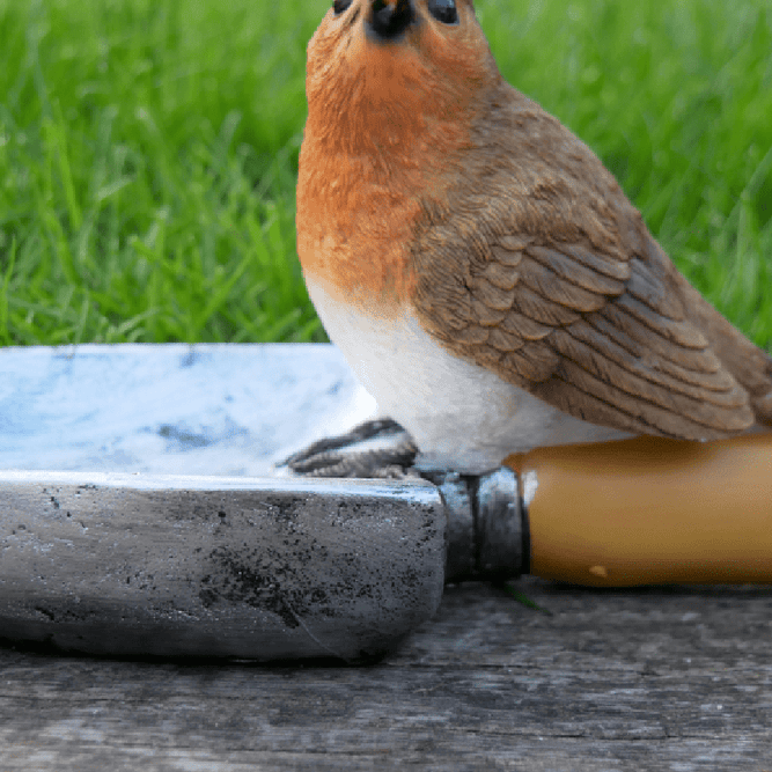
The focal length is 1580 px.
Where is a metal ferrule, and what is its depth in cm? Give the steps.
Position in the image: (484, 526)
Edge pixels: (471, 476), (497, 579)
Apparent size = sqrt((497 - 471)^2 + (579 - 476)^2) = 106 px
Real size: about 1.9 cm
Depth = focal length * real size / apparent size = 1580 * 1.9 / 106 = 28.3 cm
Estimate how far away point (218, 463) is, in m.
0.311
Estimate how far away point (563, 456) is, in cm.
28.9
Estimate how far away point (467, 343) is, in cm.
27.3
